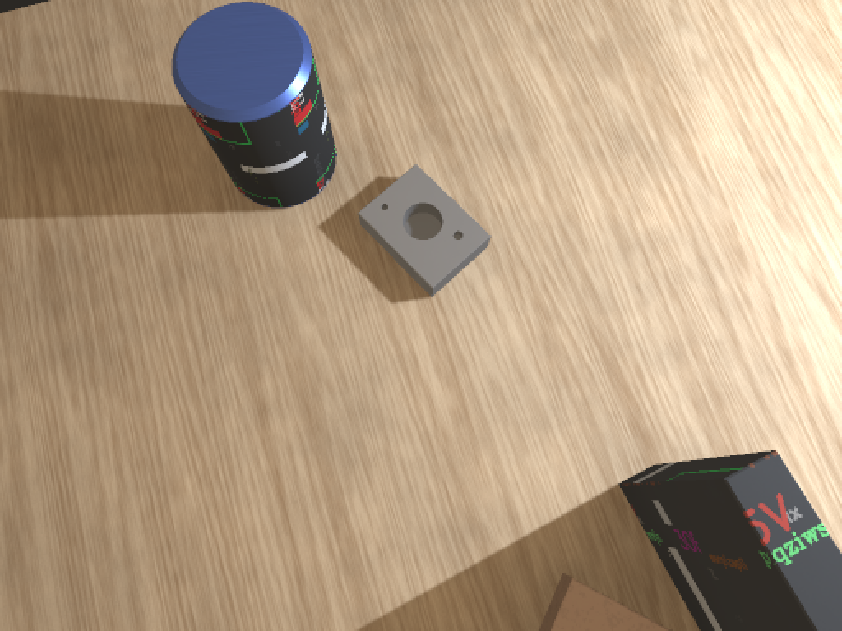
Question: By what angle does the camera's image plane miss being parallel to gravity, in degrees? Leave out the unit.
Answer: 74

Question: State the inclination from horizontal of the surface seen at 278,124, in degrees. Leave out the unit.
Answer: 90

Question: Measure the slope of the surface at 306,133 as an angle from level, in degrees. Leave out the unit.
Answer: 90

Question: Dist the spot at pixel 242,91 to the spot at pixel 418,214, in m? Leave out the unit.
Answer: 0.14

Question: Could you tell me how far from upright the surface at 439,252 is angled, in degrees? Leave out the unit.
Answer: 90

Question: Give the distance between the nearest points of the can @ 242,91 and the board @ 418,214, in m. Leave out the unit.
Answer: 0.03

